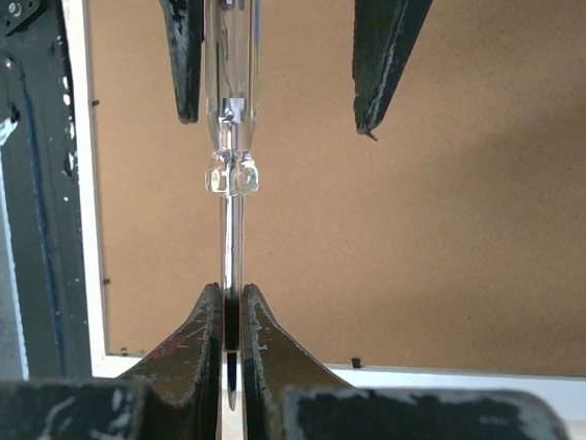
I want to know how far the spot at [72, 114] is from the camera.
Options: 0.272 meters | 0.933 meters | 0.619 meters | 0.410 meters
0.410 meters
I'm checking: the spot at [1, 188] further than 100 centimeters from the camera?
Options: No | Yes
No
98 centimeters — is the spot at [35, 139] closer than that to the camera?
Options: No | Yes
Yes
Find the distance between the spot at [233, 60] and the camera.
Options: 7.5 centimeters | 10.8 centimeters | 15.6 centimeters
10.8 centimeters
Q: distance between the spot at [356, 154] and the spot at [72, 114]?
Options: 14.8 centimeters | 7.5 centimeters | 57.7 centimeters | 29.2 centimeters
29.2 centimeters
